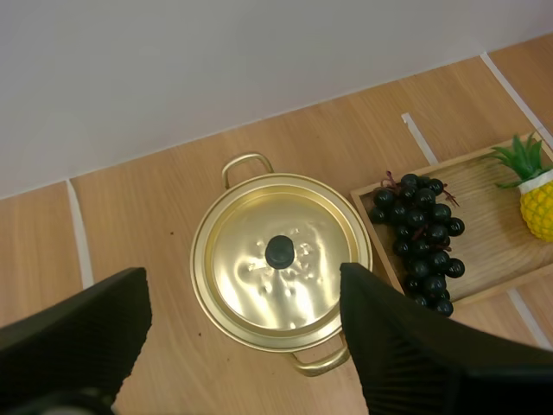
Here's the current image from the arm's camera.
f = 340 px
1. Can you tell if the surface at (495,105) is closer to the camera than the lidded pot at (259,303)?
Nope
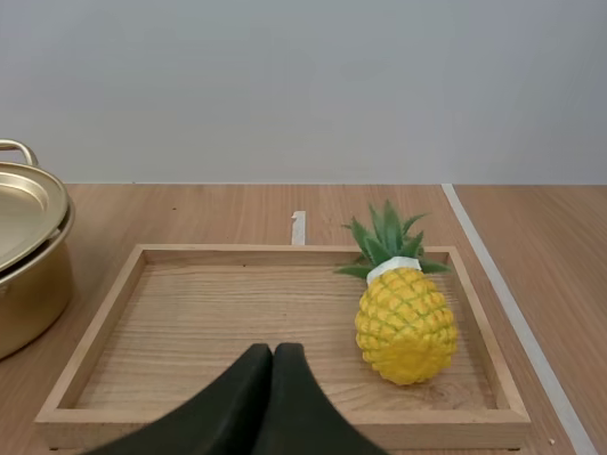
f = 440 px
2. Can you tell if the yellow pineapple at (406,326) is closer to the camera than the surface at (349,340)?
Yep
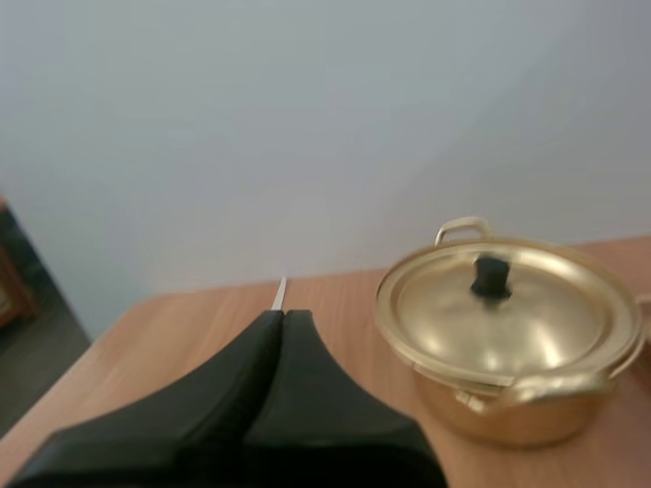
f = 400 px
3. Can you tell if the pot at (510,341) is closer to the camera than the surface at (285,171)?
Yep
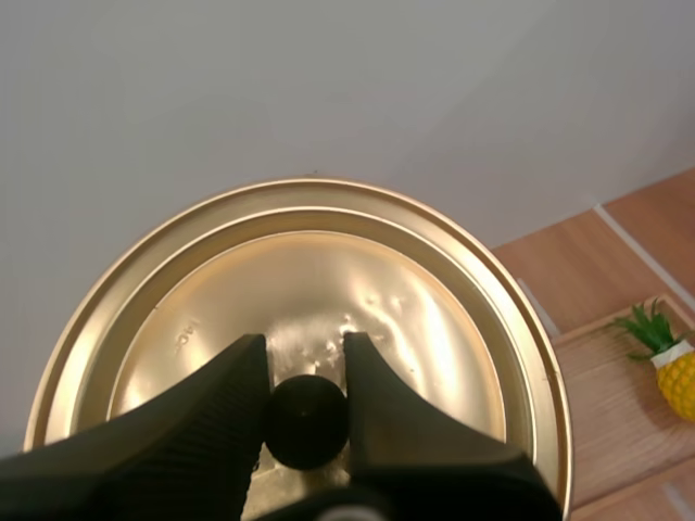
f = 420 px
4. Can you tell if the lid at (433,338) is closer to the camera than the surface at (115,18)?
Yep
